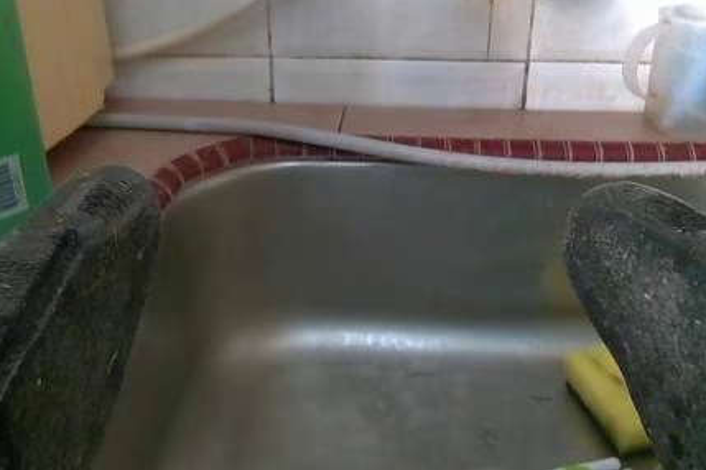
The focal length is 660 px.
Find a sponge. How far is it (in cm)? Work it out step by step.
Position in the image: (591, 372)
Endpoints: (581, 351), (632, 452)
Size in the image = sqrt((632 - 581)^2 + (452 - 351)^2) = 113 px
True size ≈ 6.6 cm
Depth = focal length * true size / size in the image = 660 * 6.6 / 113 = 38.5 cm
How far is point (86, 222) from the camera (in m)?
0.078
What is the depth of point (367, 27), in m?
0.488
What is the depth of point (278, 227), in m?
0.441
